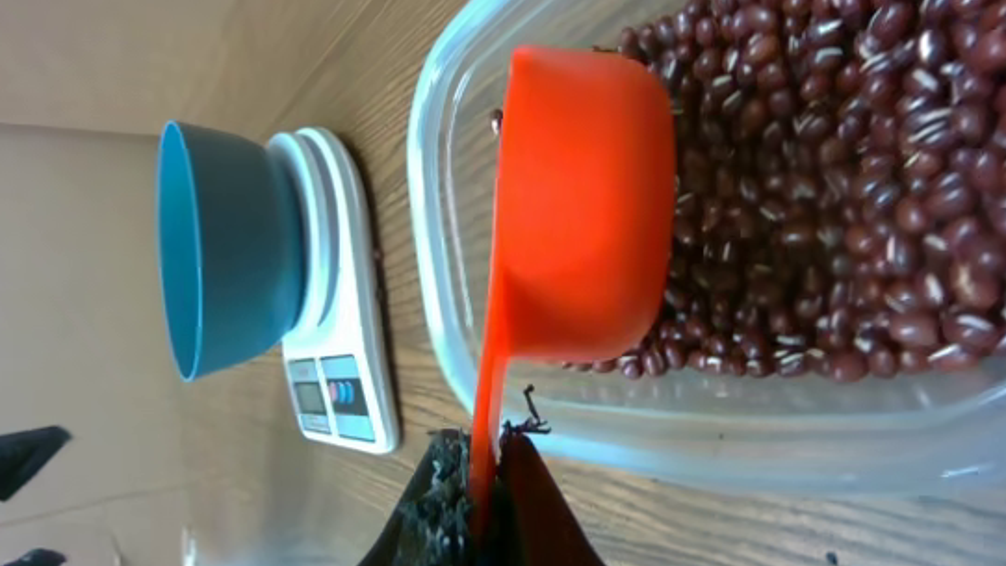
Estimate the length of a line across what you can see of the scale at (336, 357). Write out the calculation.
Physical size ≈ 21.0 cm
Opposite edges: (304, 128), (348, 446)
Size in pixels = sqrt((348 - 304)^2 + (446 - 128)^2) = 321 px
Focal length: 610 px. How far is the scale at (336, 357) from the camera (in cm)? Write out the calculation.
Depth = focal length * physical size / size in pixels = 610 * 21.0 / 321 = 39.9 cm
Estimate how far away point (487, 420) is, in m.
0.082
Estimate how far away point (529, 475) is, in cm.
7.5
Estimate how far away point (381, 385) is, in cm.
35.7
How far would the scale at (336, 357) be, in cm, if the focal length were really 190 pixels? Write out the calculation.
Depth = focal length * physical size / size in pixels = 190 * 21.0 / 321 = 12.4 cm
